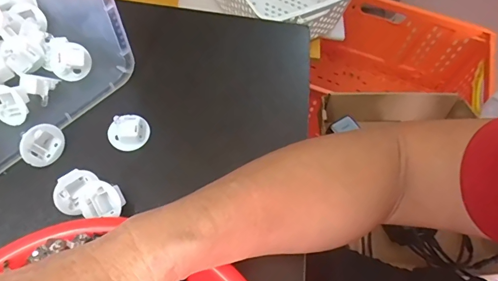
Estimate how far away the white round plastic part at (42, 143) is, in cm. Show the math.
Opposite edges: (19, 145), (65, 145)
Actual size ~ 3.5 cm
Size in pixels = 65 - 19 = 46 px
Focal length ~ 390 px
Distance from the camera = focal length * actual size / size in pixels = 390 * 3.5 / 46 = 29.7 cm
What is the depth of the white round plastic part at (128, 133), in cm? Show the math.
Opposite edges: (107, 133), (150, 133)
Actual size ~ 3.5 cm
Size in pixels = 150 - 107 = 43 px
Distance from the camera = focal length * actual size / size in pixels = 390 * 3.5 / 43 = 31.7 cm
